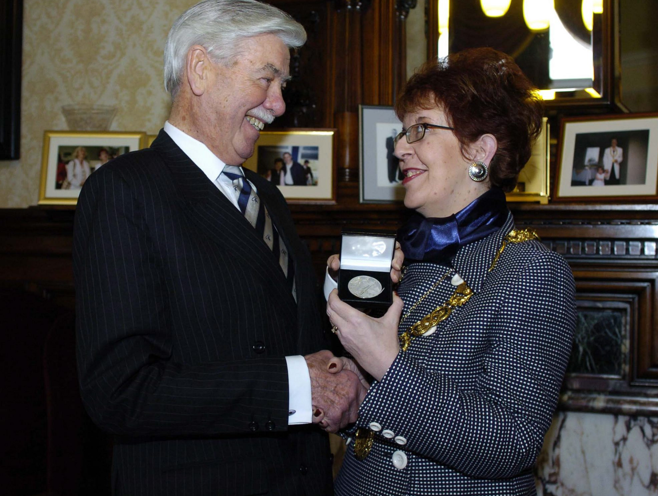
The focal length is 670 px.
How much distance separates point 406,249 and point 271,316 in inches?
16.5

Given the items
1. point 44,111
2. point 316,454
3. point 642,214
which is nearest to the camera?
point 316,454

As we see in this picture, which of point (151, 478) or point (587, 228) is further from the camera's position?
point (587, 228)

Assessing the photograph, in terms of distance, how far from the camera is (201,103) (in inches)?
66.8

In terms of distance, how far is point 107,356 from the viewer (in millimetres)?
1363

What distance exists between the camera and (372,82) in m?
2.95

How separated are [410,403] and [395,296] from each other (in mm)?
232

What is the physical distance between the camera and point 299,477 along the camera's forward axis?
1605 millimetres

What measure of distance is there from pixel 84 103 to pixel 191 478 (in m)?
2.47

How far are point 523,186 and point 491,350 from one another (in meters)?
1.40

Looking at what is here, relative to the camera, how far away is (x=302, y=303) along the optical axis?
1.72 metres

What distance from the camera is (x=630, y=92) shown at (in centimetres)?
318

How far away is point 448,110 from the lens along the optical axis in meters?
1.75

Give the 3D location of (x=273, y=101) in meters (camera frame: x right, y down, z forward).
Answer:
(-0.15, -0.39, 1.80)

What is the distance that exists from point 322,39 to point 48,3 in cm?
152

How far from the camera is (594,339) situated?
8.70 feet

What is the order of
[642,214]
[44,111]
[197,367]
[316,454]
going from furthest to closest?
1. [44,111]
2. [642,214]
3. [316,454]
4. [197,367]

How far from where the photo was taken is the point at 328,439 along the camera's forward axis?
5.84 ft

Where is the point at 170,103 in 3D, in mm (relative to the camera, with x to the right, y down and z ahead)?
(-815, -744, 3452)

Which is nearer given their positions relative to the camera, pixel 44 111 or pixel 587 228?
pixel 587 228

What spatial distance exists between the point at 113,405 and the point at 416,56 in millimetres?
2565

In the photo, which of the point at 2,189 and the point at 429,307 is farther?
the point at 2,189

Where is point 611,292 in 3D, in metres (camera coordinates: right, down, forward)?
(1.10, 0.17, 2.62)
